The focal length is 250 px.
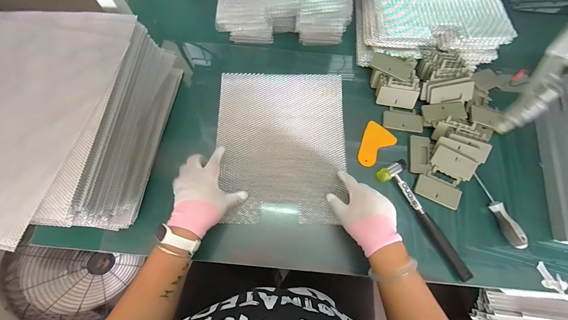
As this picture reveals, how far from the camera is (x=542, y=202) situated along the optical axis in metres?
0.513

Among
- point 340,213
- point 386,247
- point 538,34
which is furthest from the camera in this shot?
point 538,34

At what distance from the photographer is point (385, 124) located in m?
0.553

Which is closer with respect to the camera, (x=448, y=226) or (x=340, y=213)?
(x=340, y=213)

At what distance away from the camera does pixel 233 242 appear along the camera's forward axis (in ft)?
1.800

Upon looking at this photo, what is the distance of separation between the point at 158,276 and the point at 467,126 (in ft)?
2.126

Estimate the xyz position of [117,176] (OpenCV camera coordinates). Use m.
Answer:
(-0.278, 0.028, 0.412)

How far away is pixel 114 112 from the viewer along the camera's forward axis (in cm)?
39.2

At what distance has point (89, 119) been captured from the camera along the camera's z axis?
368 millimetres

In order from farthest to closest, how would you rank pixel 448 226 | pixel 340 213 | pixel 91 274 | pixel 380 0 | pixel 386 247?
pixel 91 274
pixel 448 226
pixel 380 0
pixel 340 213
pixel 386 247

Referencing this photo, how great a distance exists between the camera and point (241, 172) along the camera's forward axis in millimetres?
508

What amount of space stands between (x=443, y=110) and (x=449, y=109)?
0.015 m

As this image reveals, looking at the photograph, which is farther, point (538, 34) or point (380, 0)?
point (538, 34)

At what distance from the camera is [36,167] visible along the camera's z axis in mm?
349

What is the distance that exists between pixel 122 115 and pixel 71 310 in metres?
0.807

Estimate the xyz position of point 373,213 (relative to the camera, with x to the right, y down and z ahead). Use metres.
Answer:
(0.149, 0.088, 0.412)

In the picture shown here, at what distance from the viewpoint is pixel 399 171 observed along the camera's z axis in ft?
1.644

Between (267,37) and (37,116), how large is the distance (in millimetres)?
480

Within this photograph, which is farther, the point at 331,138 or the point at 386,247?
the point at 331,138

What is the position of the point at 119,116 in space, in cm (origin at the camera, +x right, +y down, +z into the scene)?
(-27.0, -7.1, 40.6)

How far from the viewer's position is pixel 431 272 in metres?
0.908

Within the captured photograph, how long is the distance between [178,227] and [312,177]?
26.6 cm

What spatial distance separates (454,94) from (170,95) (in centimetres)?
62.5
